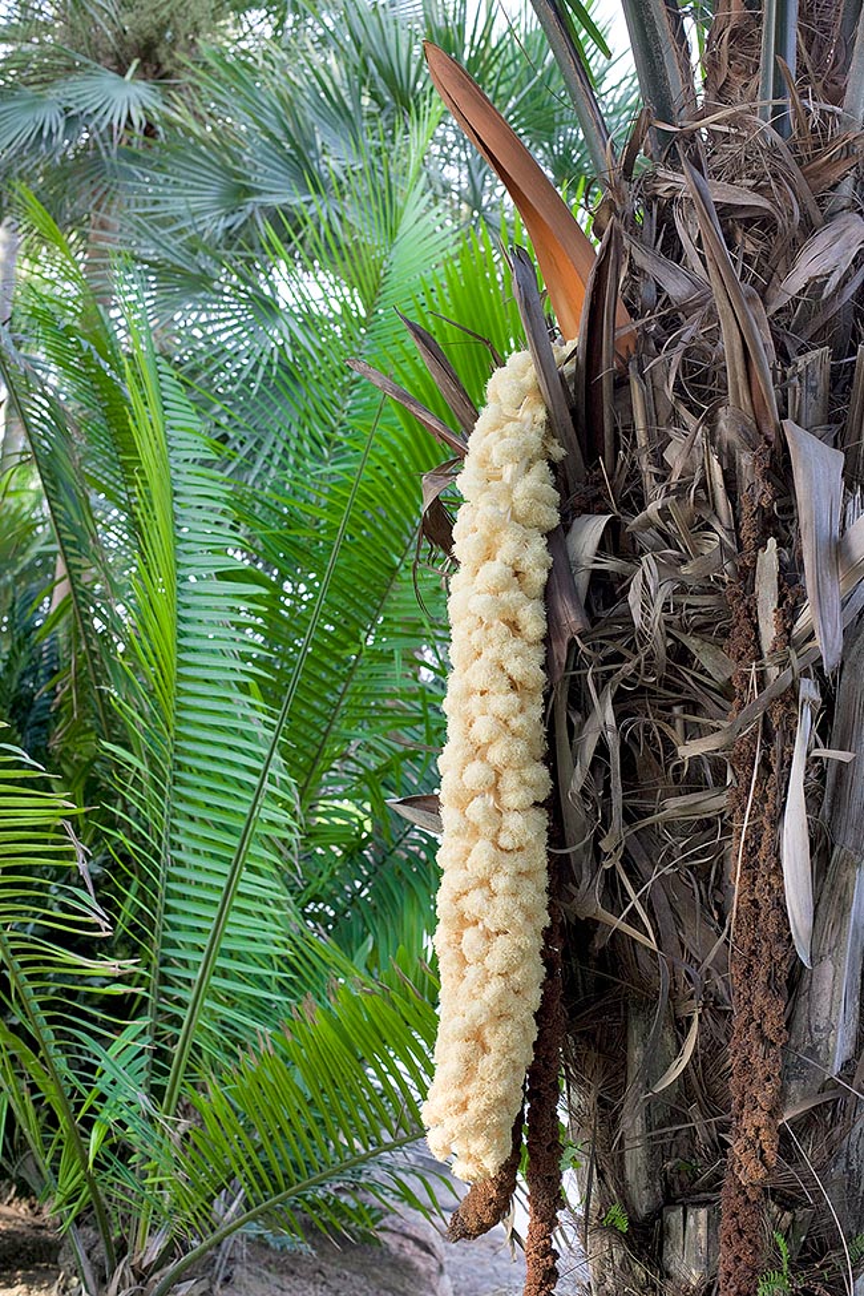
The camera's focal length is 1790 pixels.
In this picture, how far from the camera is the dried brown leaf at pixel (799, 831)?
It's about 157.8 cm away.
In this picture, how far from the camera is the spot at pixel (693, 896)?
It's about 170.6 cm away.
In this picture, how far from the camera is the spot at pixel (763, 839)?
It's about 160.9 cm away.
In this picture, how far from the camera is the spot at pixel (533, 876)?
It's about 165.9 cm away.
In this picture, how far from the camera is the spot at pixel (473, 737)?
It's about 168.1 cm away.
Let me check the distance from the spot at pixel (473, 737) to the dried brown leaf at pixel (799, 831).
31.3 cm or so.
